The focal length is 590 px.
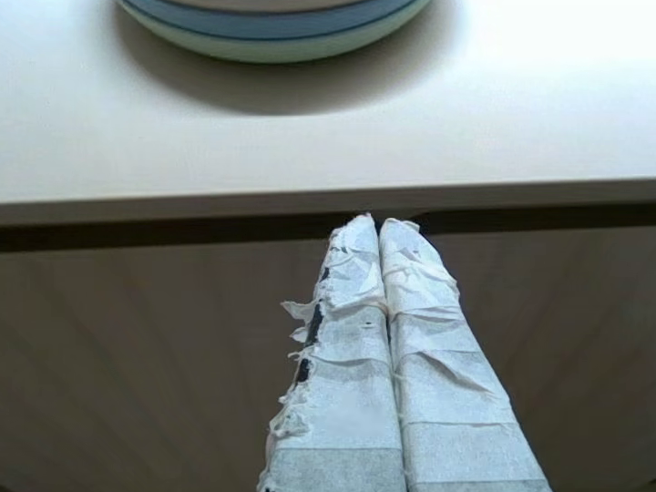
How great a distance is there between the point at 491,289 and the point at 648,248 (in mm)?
76

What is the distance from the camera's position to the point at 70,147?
0.837ft

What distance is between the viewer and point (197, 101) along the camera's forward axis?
10.59 inches

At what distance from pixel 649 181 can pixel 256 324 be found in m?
0.202

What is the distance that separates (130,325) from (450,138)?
194 mm

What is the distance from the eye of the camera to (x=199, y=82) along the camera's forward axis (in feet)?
0.905

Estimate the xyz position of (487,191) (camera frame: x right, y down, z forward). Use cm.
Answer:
(6.6, -2.2, 24.7)

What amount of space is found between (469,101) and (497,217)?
5.3 cm

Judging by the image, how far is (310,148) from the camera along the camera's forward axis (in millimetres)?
253

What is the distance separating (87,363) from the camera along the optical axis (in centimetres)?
35.9

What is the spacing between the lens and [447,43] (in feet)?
0.945

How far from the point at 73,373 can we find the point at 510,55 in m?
0.312

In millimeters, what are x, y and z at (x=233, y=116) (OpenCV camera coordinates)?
(-42, -57, 264)

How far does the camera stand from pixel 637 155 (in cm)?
25.1

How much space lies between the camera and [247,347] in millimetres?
347

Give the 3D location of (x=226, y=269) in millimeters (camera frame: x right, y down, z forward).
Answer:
(-48, 11, 278)

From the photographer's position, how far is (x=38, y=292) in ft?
0.946

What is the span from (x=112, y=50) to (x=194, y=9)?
72 mm

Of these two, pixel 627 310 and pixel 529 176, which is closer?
pixel 529 176
